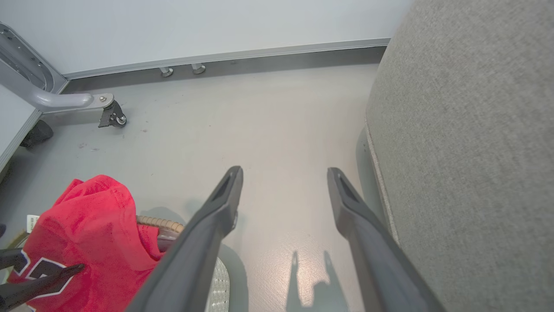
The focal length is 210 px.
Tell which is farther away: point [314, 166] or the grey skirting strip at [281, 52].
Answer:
It would be the grey skirting strip at [281, 52].
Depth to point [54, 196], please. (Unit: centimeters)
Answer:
Depth: 46.9 centimeters.
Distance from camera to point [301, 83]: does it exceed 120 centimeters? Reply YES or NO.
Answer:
NO
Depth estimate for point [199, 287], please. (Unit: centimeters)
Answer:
It's roughly 6.2 centimeters from the lens.
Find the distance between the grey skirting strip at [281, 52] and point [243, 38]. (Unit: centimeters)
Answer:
It comes to 9.7 centimeters.
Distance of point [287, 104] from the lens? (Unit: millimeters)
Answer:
About 521 millimeters.
